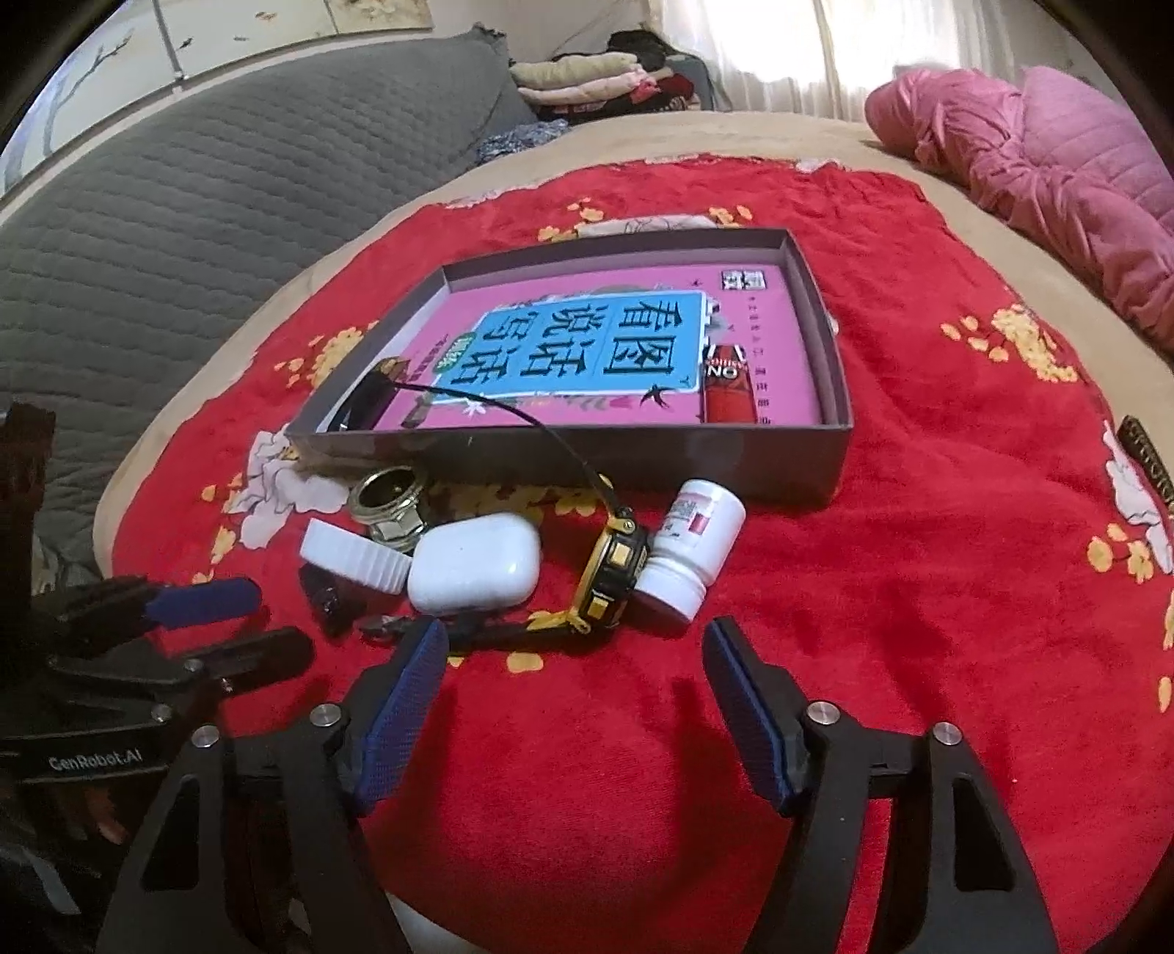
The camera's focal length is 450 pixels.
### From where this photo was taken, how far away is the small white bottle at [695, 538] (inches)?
5.8 inches.

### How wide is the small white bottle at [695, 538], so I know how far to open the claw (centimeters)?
2.5 centimeters.

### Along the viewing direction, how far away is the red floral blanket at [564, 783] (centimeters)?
12.1 centimeters.

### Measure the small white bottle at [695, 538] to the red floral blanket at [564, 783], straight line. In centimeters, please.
9.1 centimeters.

